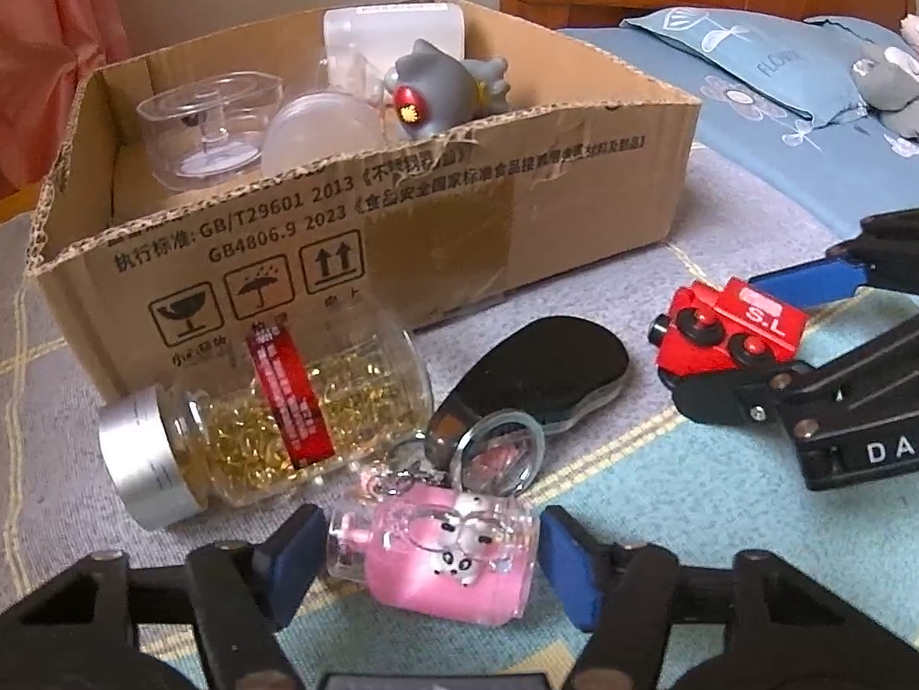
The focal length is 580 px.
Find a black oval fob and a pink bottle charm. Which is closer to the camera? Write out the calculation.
Black oval fob: pixel (557, 369), depth ~ 18.4 cm
Pink bottle charm: pixel (429, 550), depth ~ 12.7 cm
Compare the depths: 12.7 < 18.4
Closer: pink bottle charm
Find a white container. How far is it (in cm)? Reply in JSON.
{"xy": [382, 35], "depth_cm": 29.4}
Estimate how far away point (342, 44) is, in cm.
29.4
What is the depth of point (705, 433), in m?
0.186
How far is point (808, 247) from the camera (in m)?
0.267
